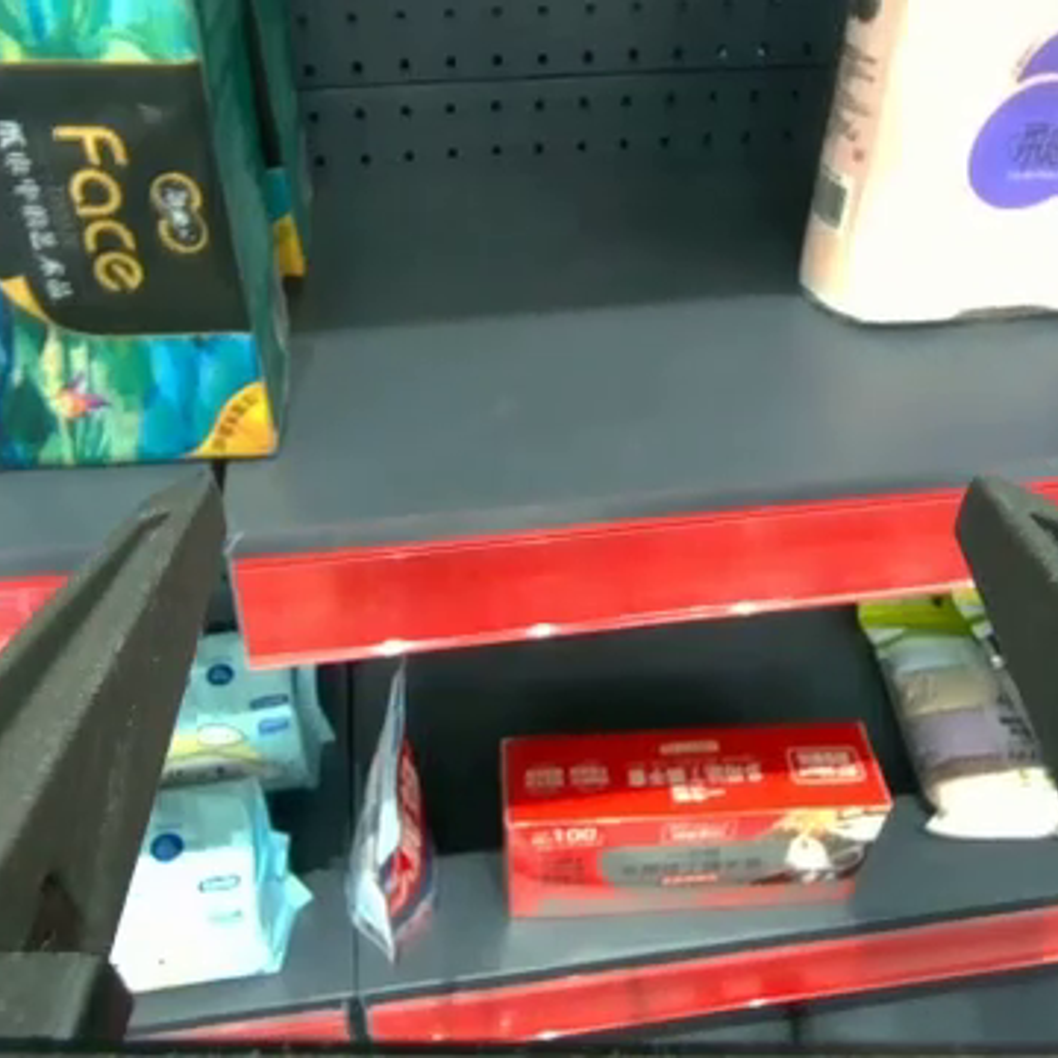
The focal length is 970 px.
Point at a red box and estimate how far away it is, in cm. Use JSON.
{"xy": [697, 824], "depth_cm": 59.4}
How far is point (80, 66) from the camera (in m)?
0.27
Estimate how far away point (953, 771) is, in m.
0.71
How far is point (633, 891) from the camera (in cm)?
64.3
